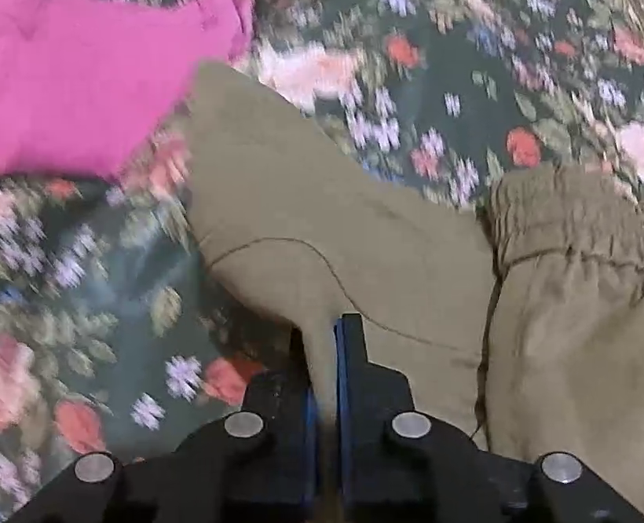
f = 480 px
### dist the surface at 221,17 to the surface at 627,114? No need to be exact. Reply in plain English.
Straight-line distance, the surface at 221,17 to the surface at 627,114: 13 inches.

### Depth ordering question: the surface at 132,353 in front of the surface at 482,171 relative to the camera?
yes

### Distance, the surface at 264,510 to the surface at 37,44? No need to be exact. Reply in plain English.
Between the surface at 264,510 and the surface at 37,44, the distance is 14 inches.

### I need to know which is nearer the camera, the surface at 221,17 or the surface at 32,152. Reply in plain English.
Measured from the camera, the closer of the surface at 221,17 and the surface at 32,152 is the surface at 32,152.

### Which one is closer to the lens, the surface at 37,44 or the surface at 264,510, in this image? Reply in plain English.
Depth-wise, of the surface at 37,44 and the surface at 264,510, the nearer is the surface at 264,510.

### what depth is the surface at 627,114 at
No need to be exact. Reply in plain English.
The camera sees the surface at 627,114 at a depth of 12 inches.

